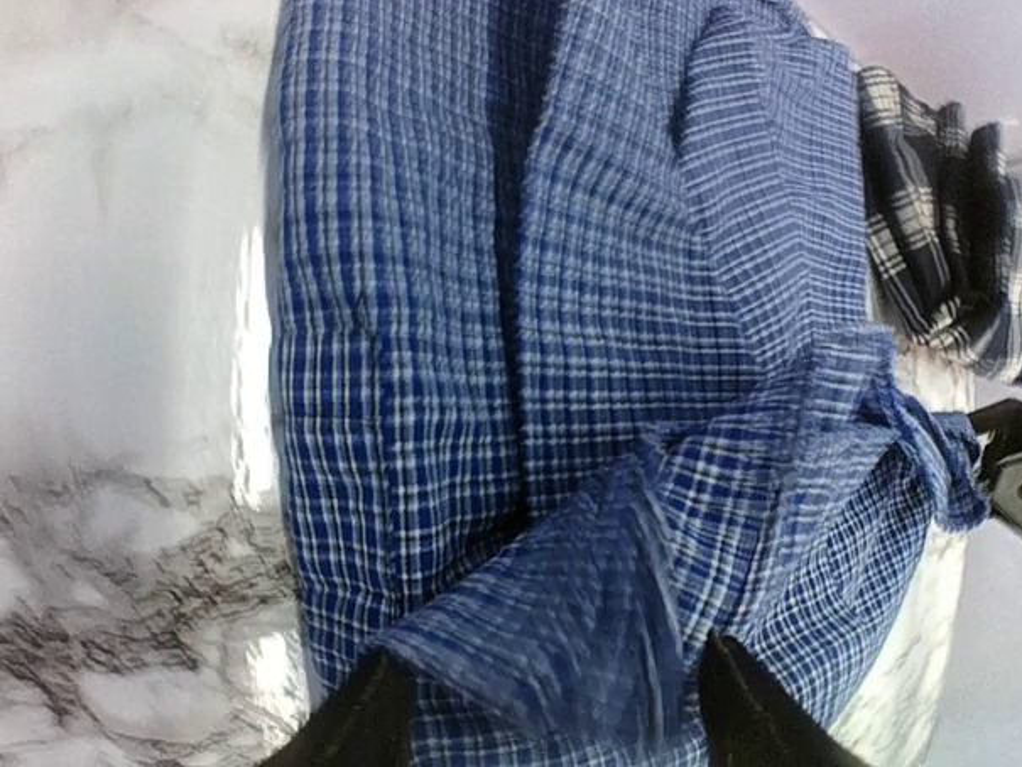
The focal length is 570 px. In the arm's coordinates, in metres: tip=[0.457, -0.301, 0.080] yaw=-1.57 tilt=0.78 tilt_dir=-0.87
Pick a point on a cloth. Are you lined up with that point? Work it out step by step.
Cloth: at (948, 210)
Going straight down, the gripper lands at: (441, 598)
Error right in the image: about 0.376 m
Error up in the image: about 0.178 m
Image right, in the arm's axes = (cos(yaw), sin(yaw)) = (cos(-1.57), sin(-1.57)) = (0.001, -1.000)
Image up, in the arm's axes = (-sin(yaw), cos(yaw)) = (1.000, 0.001)
Move = error right * image right + error up * image up = 0.376 * (0.001, -1.000) + 0.178 * (1.000, 0.001) = (0.178, -0.376) m
New position = tip + move = (0.457, -0.301) + (0.178, -0.376) = (0.635, -0.677) m
Distance to move = sqrt(0.178^2 + (-0.376)^2) = 0.416 m
Lined up (within 0.02 m)? 0.416 >= 0.02, so no
